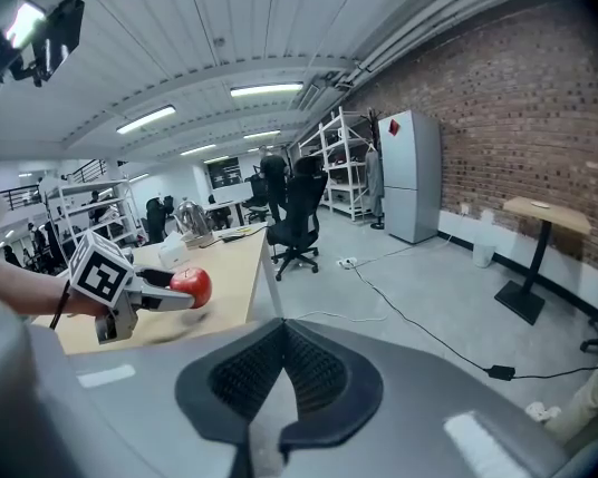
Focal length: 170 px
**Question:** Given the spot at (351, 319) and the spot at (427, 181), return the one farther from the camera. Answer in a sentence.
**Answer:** Of the pair the spot at (351, 319) and the spot at (427, 181), the one farther out is the spot at (427, 181).

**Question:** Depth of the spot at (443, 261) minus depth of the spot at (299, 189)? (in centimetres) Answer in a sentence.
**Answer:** Depth-wise, the spot at (443, 261) exceeds the spot at (299, 189) by 20 cm.

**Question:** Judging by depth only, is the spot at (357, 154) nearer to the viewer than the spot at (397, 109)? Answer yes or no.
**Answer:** no

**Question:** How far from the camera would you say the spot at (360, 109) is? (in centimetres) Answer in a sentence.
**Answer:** The range from the camera to the spot at (360, 109) is 269 cm.

